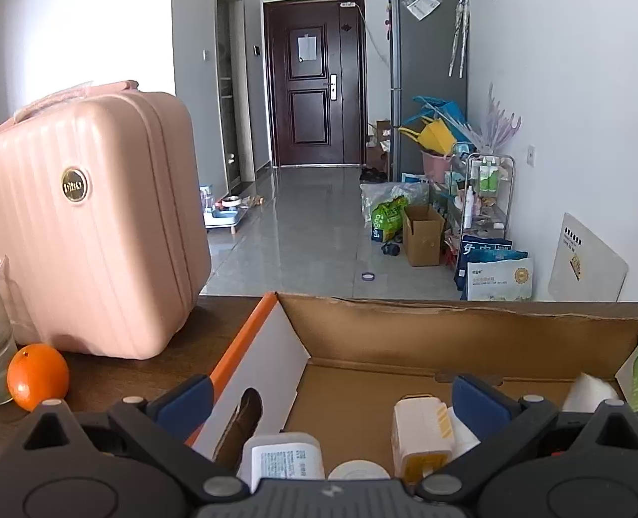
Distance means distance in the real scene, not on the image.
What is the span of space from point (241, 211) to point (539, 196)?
213.1 centimetres

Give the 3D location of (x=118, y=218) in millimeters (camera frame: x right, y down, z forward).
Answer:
(-144, -31, 241)

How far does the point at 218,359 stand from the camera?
32.2cm

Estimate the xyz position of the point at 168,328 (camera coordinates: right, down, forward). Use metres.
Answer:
(-0.130, 0.057, 0.299)

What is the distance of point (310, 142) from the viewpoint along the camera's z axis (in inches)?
173.76

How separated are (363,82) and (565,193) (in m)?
3.43

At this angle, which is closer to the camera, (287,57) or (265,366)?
(265,366)

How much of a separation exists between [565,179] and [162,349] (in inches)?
54.57

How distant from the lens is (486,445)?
0.07 meters

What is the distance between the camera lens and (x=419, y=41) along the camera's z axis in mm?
2298

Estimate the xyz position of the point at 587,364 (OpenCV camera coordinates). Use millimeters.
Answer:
(225, 85, 246)

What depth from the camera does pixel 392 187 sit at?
8.285 ft

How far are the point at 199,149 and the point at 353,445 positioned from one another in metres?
2.79

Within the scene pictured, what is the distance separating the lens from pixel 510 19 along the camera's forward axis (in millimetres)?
1435

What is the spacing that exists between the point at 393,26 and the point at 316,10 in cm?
193.8

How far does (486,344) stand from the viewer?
26.2 cm

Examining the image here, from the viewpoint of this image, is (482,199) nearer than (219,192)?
Yes

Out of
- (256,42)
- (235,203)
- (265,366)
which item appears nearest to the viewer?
(265,366)

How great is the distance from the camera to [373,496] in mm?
53

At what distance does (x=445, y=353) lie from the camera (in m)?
0.28

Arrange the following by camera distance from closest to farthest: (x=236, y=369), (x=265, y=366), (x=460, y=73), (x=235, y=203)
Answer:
(x=236, y=369), (x=265, y=366), (x=460, y=73), (x=235, y=203)

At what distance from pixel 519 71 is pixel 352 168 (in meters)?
2.87

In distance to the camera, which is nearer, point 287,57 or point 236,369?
point 236,369
